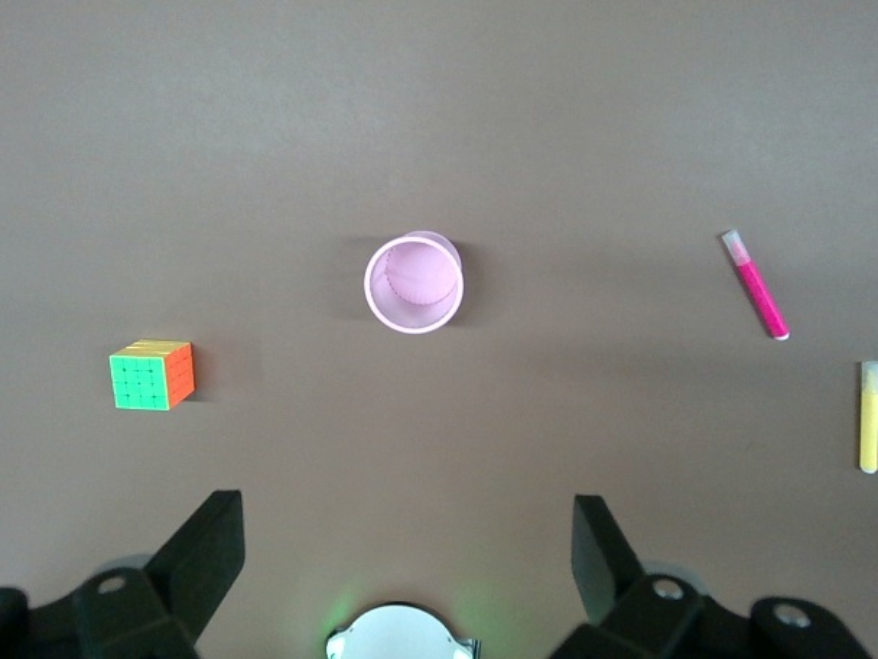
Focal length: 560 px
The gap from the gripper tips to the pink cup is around 45.0 centimeters.
